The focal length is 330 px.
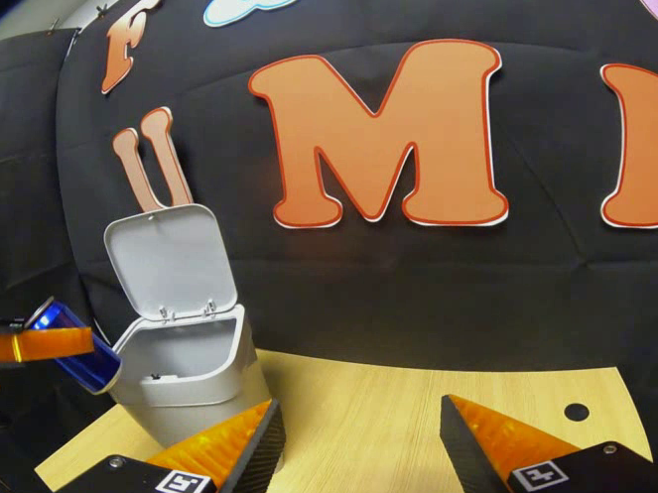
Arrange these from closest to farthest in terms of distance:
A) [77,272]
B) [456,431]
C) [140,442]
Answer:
1. [456,431]
2. [140,442]
3. [77,272]

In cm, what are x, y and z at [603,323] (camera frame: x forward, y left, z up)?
(39.1, -48.1, -14.4)

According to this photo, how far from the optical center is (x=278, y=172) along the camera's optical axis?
1.582 feet

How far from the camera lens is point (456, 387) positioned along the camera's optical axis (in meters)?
0.553

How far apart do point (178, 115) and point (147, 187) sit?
0.202 m

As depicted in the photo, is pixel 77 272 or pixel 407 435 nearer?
pixel 407 435

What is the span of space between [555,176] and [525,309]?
0.248 m

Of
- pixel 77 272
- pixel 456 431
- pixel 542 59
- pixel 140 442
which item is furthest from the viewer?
pixel 77 272

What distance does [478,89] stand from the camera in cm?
33.2

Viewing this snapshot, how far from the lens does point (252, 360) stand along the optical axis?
417mm

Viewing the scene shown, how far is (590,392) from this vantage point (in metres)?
0.424

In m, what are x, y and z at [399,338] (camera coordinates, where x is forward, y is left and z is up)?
(0.550, -0.128, -0.190)

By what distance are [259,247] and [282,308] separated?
0.487 feet

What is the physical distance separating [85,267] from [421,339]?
94.1cm

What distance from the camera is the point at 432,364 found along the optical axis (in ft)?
1.849

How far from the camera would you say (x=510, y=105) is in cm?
32.9

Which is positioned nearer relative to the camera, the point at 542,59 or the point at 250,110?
the point at 542,59

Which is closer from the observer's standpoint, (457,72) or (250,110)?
(457,72)

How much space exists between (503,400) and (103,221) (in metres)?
1.041

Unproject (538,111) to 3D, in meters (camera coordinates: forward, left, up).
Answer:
(0.318, -0.267, 0.208)

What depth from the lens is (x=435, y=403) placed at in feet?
1.714

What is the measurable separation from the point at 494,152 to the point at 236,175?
0.398 m

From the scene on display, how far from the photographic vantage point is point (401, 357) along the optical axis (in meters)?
0.570
